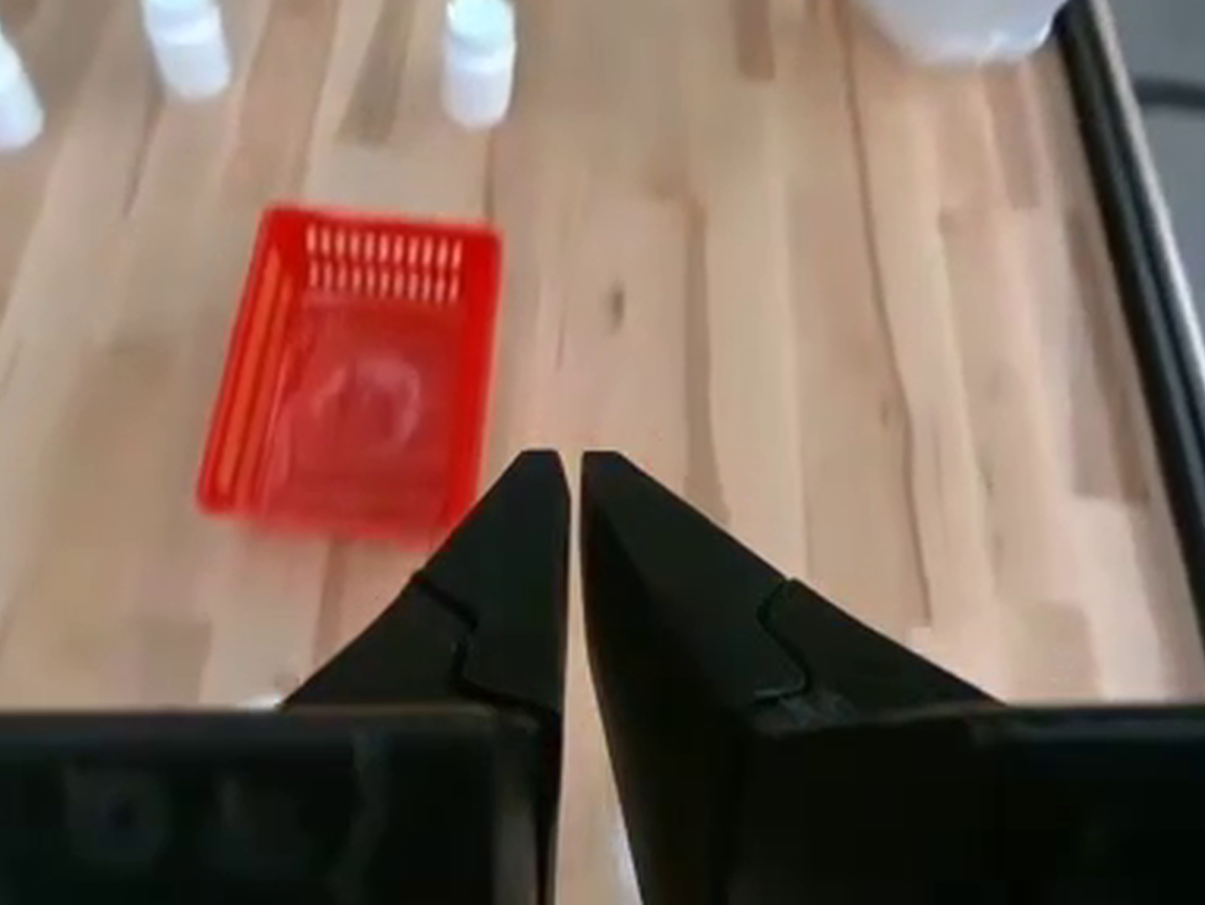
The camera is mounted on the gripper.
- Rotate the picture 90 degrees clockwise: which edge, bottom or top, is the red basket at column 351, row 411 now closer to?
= top
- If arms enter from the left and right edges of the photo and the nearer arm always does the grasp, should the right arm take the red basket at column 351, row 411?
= no
